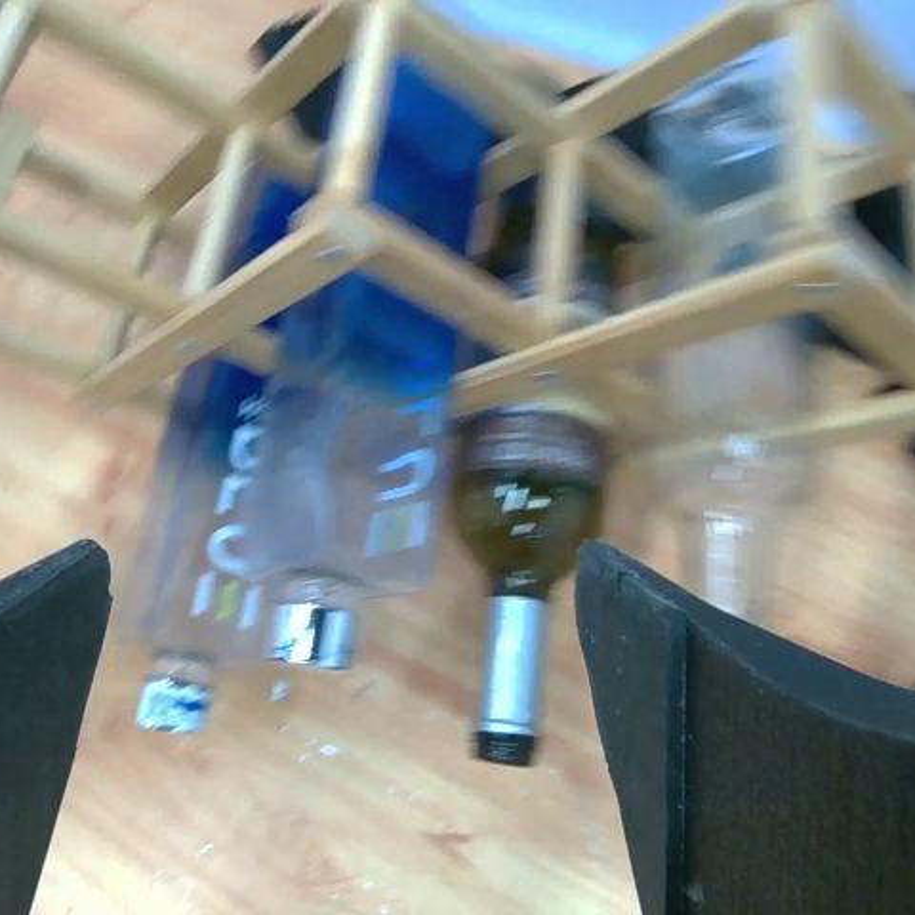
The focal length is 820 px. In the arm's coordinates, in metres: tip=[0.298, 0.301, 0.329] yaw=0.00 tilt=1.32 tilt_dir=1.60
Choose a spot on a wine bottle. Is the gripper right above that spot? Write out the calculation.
Wine bottle: at (527, 496)
Going straight down, the gripper lands at: (434, 747)
Offset right in the picture ≈ 0.049 m
Offset up in the picture ≈ 0.093 m
Picture right, in the arm's axes = (cos(yaw), sin(yaw)) = (cos(0.00), sin(0.00)) = (1.000, 0.000)
Picture up, in the arm's axes = (-sin(yaw), cos(yaw)) = (0.000, 1.000)
Move = offset right * picture right + offset up * picture up = 0.049 * (1.000, 0.000) + 0.093 * (0.000, 1.000) = (0.049, 0.093) m
Goal = tip + move = (0.298, 0.301) + (0.049, 0.093) = (0.347, 0.394) m
Length of the move = sqrt(0.049^2 + 0.093^2) = 0.105 m
Lined up (within 0.02 m)? 0.105 >= 0.02, so no
